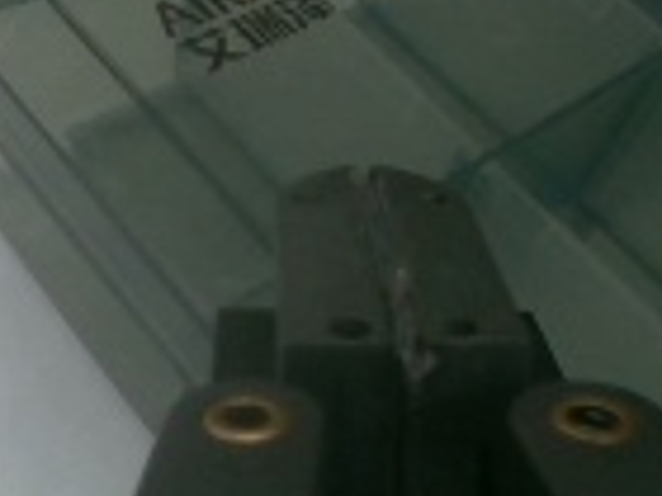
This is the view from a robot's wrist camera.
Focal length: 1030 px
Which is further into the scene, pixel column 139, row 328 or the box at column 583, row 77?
the box at column 583, row 77

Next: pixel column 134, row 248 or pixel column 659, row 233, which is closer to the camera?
pixel column 134, row 248

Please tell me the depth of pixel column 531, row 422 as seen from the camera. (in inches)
~2.8 in

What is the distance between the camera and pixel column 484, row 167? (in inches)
~5.6 in

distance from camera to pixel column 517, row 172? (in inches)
~5.7 in

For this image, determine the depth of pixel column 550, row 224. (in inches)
~5.5 in

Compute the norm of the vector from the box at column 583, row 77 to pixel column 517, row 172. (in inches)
~1.0 in

